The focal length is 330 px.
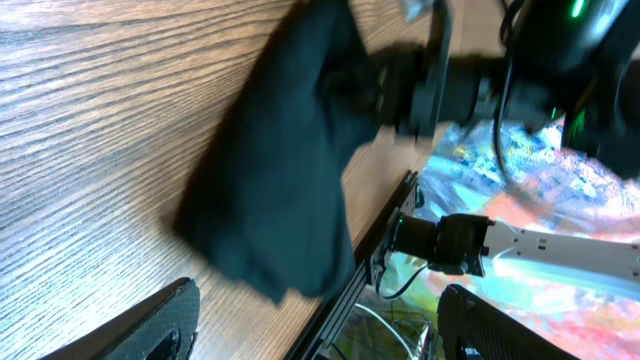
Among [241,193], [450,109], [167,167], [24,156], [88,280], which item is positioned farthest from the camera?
[450,109]

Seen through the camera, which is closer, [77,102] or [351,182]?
[77,102]

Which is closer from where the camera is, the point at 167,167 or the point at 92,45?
the point at 92,45

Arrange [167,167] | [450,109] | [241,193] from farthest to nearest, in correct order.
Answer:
[450,109]
[241,193]
[167,167]

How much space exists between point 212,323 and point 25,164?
174 millimetres

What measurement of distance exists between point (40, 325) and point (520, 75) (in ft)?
1.106

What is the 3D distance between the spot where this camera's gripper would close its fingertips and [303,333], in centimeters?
33.0

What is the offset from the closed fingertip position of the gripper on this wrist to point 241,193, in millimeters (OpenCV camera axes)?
(-53, -25, 127)

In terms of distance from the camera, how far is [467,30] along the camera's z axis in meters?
0.803

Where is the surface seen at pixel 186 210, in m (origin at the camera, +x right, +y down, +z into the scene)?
(-0.089, 0.020, 0.216)

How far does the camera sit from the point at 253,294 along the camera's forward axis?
29.4 cm

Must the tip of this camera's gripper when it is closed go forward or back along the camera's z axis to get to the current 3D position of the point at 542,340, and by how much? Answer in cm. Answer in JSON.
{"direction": "back", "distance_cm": 3.4}

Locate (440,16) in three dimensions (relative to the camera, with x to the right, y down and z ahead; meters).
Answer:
(0.082, -0.112, 0.221)

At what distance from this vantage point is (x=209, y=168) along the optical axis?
0.730ft

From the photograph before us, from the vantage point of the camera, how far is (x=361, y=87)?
0.270 metres

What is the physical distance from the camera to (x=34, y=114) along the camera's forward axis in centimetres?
13.9

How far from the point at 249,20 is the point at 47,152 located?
149 mm

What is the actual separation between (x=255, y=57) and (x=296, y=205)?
4.63 inches

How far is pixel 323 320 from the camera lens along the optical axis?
1.326 ft

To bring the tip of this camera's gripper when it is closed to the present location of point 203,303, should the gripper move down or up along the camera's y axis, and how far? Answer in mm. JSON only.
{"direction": "down", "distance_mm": 59}

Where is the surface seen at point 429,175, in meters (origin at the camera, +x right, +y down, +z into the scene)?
(0.361, -0.018, 1.079)

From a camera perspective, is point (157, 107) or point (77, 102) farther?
point (157, 107)

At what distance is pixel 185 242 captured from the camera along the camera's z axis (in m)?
0.219

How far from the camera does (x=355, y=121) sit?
11.70 inches

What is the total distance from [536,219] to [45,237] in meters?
1.128

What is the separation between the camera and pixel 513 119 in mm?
261

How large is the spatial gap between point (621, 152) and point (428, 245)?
0.905ft
